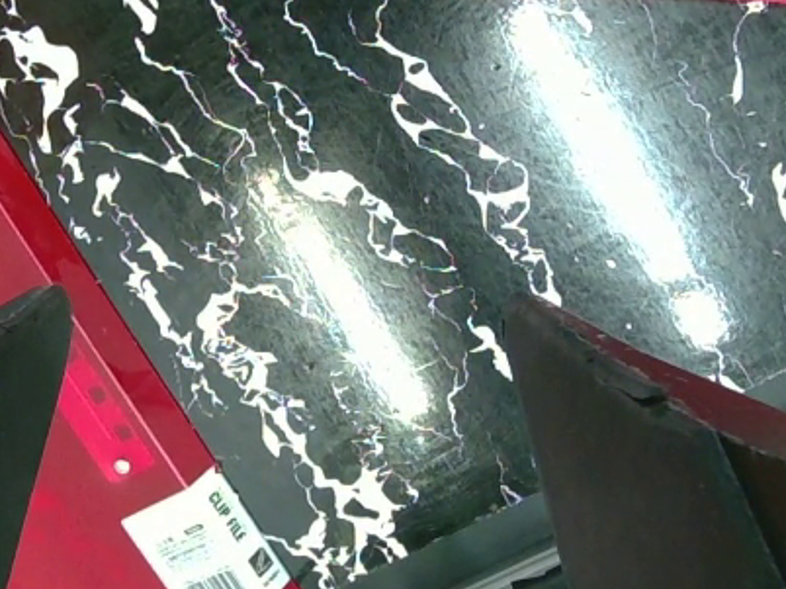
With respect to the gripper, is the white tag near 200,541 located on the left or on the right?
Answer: Confirmed: left.
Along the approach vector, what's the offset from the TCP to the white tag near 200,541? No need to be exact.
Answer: Still 3 cm.
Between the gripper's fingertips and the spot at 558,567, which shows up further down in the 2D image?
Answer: In the 2D image, the spot at 558,567 appears further down.
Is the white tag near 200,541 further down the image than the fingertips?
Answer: Yes.
